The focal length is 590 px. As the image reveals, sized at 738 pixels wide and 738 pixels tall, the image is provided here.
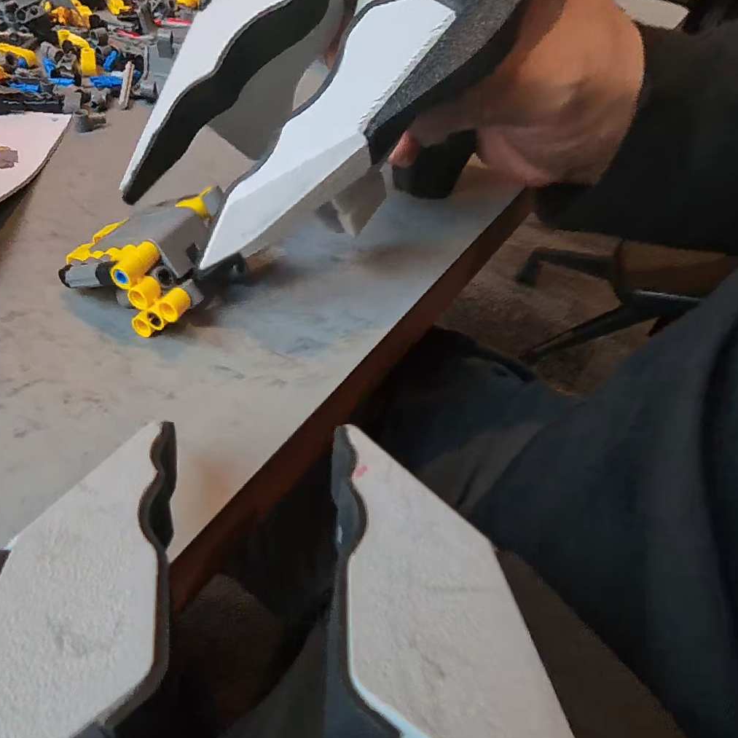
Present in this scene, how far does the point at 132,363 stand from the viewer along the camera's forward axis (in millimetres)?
184

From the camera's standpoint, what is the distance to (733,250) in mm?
337

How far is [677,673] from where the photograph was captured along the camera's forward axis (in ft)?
0.435

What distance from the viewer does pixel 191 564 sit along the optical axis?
14.1cm

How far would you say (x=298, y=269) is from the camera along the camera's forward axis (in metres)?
0.243

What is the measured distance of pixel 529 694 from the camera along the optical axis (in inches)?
2.73

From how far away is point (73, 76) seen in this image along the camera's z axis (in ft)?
1.101

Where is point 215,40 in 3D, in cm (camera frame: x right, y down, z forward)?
(-5.4, -10.5, 21.3)

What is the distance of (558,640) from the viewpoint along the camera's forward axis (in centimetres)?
7.9

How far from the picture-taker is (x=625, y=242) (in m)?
0.413
